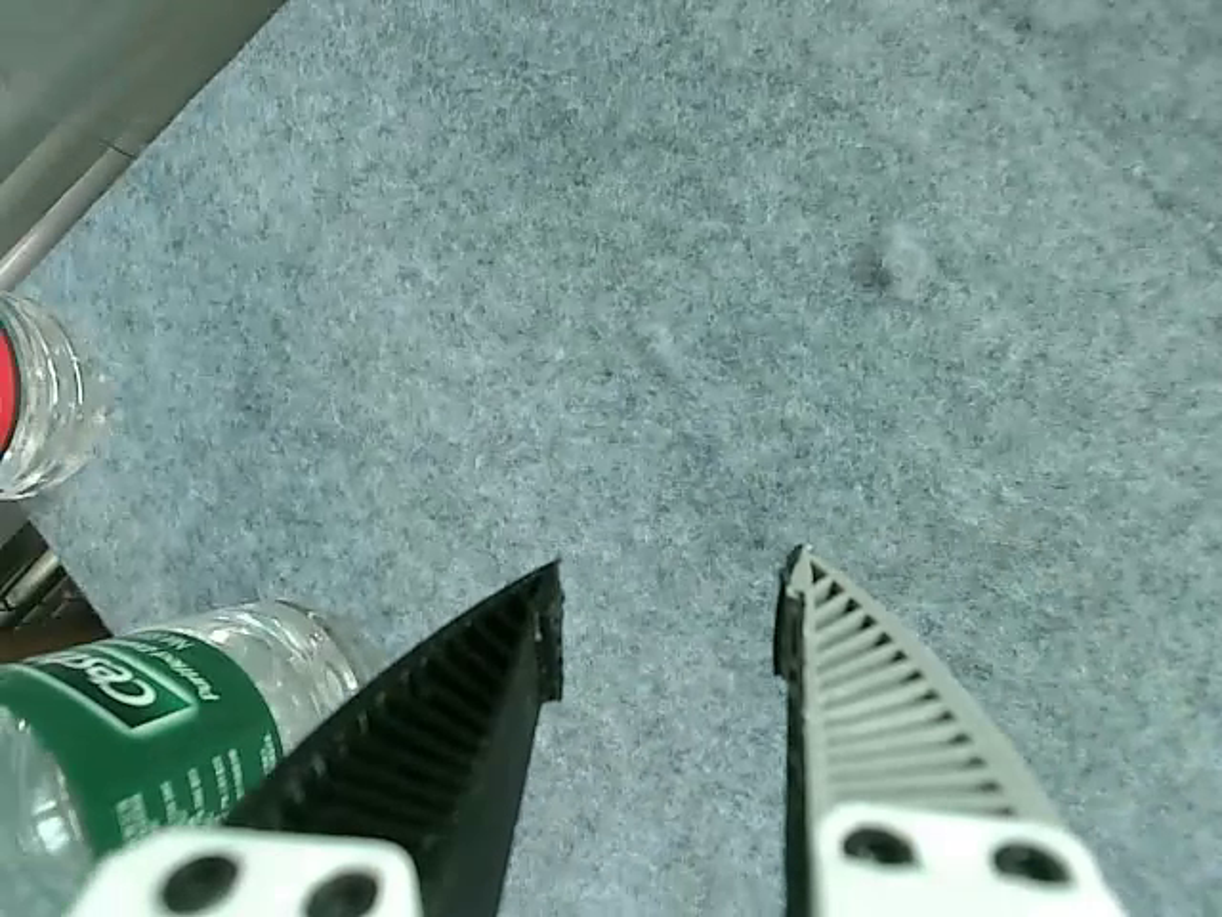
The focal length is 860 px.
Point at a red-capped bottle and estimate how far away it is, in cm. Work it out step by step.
Pixel: (31, 392)
Edge pixels: (54, 318), (54, 486)
Apparent size = 486 − 318 = 168 px
Actual size ≈ 5.0 cm
Distance from the camera = focal length × actual size / apparent size = 860 × 5.0 / 168 = 25.6 cm
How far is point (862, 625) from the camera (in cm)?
11.1
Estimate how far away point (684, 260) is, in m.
0.23
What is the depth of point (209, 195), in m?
0.26
